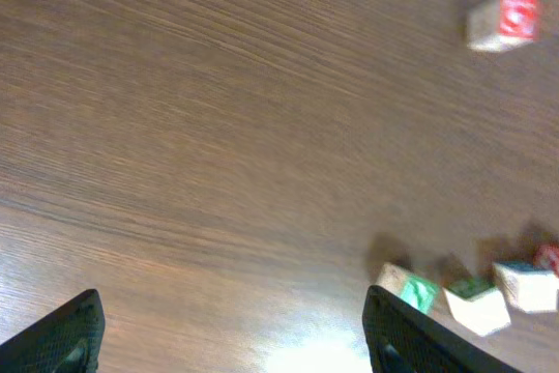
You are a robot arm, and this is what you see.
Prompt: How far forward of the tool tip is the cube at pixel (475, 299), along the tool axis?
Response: About 0.137 m.

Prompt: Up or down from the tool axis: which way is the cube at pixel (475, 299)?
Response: Down.

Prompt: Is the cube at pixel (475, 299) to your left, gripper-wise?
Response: No.

